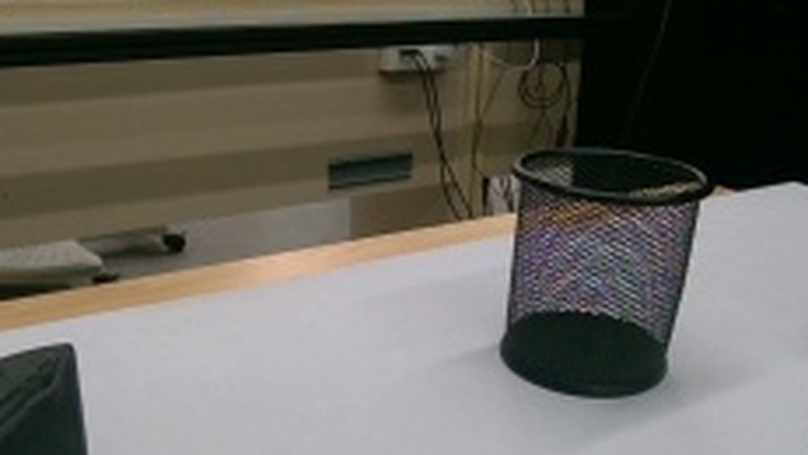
Q1. Of the right or left border of the picture, which does the cup sit away from?
A1. left

Q2. Trimming one side off the image so that the cup stays in, which side goes, the right or left?
A2. left

